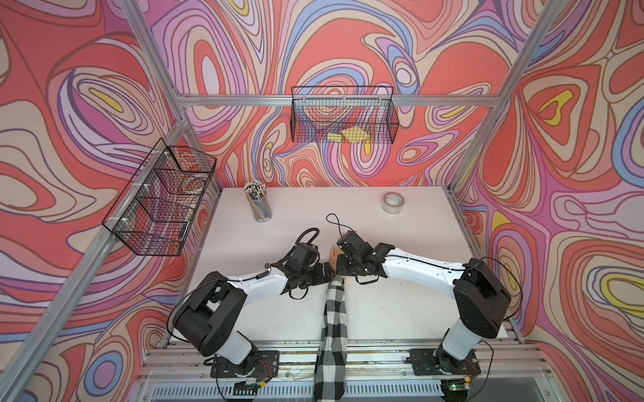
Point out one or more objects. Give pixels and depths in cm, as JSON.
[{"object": "clear tape roll", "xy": [392, 202], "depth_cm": 116.2}, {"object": "aluminium crossbar back", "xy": [182, 100], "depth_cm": 89.5}, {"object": "yellow sticky notes", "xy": [355, 134], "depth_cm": 93.1}]
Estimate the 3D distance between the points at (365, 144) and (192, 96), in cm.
70.5
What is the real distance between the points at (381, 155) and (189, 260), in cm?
95.3
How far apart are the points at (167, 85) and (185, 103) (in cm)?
7.2
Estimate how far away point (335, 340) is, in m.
0.754
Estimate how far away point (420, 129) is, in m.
1.038
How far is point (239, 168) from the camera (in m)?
1.180
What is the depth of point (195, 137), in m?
1.017
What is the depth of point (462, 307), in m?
0.467
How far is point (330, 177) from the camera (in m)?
1.230
